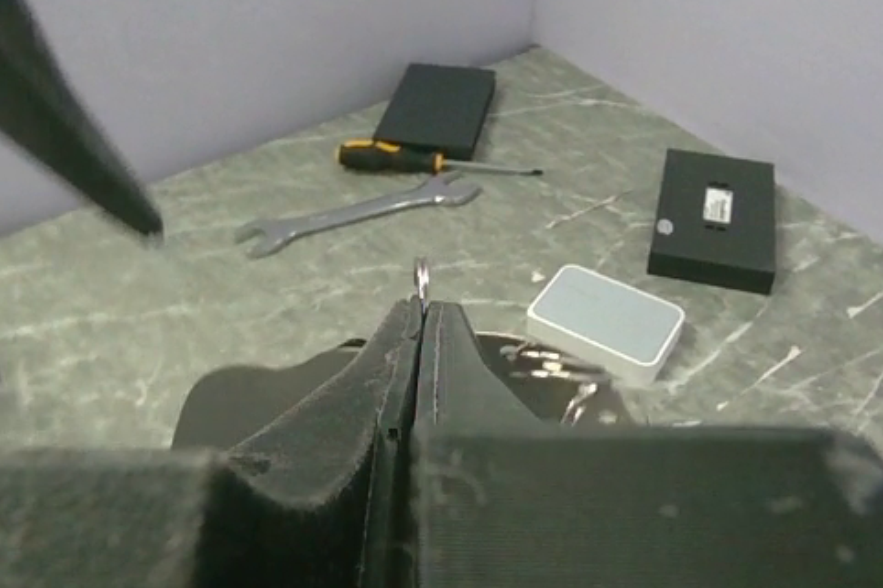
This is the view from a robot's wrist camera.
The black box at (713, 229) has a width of 0.099 meters.
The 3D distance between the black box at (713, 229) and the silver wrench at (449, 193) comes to 0.239 meters.
